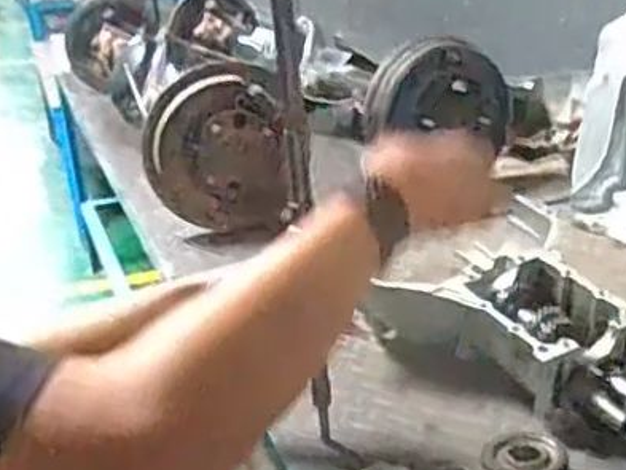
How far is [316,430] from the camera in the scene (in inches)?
37.54

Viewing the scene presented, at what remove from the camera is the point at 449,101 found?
64.69 inches

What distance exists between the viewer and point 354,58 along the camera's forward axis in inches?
78.48

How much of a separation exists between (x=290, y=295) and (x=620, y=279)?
1019mm

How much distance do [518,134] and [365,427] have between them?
104.6 cm

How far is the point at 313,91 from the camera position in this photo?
2.068m

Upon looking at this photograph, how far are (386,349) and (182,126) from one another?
0.536 m

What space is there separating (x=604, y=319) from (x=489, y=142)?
70.7 cm

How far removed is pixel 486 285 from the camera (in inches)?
41.80

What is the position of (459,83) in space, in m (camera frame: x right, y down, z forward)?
(0.252, -0.259, 1.637)

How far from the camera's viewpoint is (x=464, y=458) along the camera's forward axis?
894mm

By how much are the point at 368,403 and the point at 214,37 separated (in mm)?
1901

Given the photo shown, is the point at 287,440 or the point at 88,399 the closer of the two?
the point at 88,399

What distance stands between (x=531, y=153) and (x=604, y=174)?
0.782m

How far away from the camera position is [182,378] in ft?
1.616

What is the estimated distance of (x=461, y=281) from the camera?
1.033m

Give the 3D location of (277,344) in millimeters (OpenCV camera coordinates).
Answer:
(-19, 61, 528)

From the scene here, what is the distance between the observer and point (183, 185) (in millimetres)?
1510

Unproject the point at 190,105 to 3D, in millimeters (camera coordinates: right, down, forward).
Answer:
(-183, -194, 1480)
